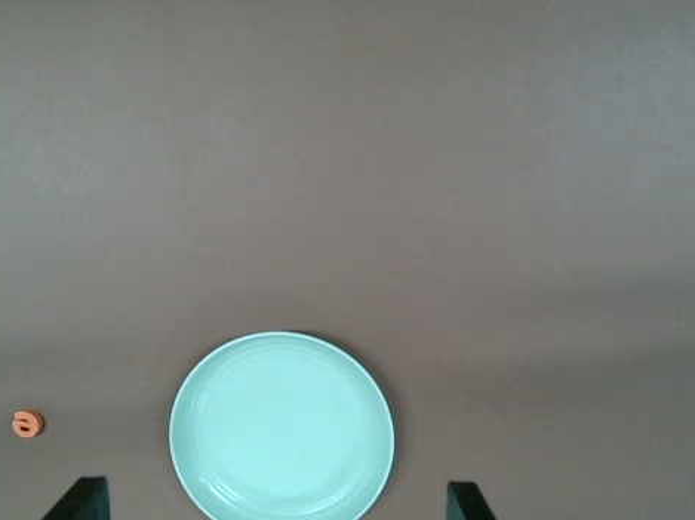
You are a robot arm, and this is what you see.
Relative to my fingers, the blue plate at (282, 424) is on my left.
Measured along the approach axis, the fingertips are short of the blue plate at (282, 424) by 35 cm.
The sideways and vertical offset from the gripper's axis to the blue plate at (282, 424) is 2 cm left and 11 cm down.
